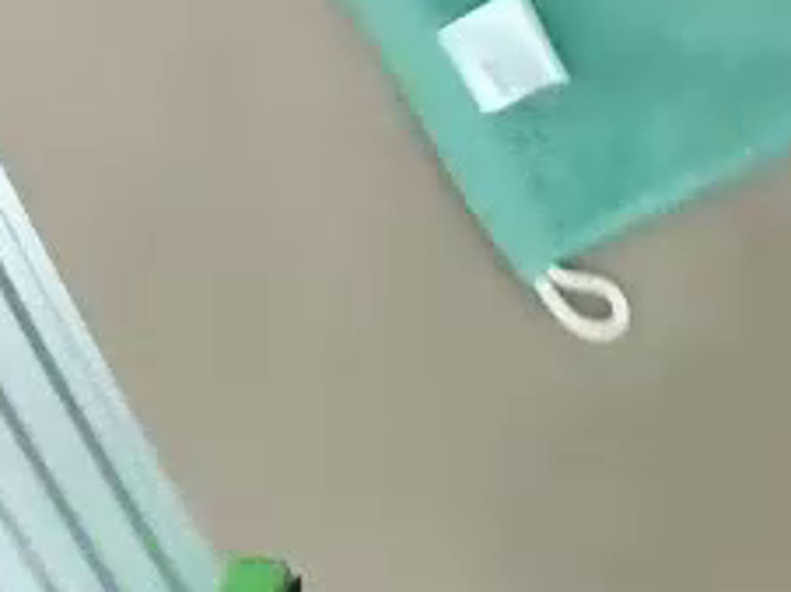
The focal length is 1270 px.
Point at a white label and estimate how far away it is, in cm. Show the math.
Location: (498, 50)
Opposite edges: (479, 10), (524, 101)
Span in the image = sqrt((524 - 479)^2 + (101 - 10)^2) = 102 px
Physical span ≈ 3.2 cm
Distance = focal length * physical span / span in the image = 1270 * 3.2 / 102 = 39.8 cm
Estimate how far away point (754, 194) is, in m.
0.414
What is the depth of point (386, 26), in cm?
38.8
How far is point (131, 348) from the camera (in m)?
0.406
